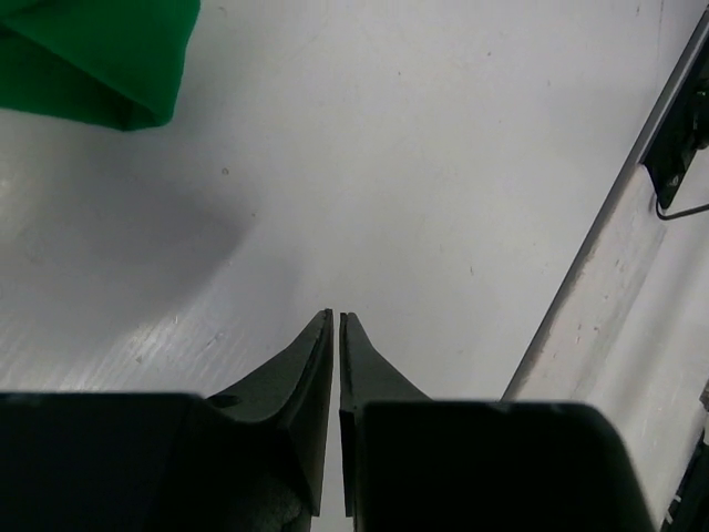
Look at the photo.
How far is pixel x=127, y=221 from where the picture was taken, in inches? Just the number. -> 6.6
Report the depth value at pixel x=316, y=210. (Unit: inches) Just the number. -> 8.4
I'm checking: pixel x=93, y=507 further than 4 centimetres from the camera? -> No
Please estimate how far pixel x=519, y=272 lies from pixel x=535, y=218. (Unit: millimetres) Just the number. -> 41
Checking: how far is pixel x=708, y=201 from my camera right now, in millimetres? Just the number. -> 505
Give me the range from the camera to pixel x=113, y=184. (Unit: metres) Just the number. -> 0.163
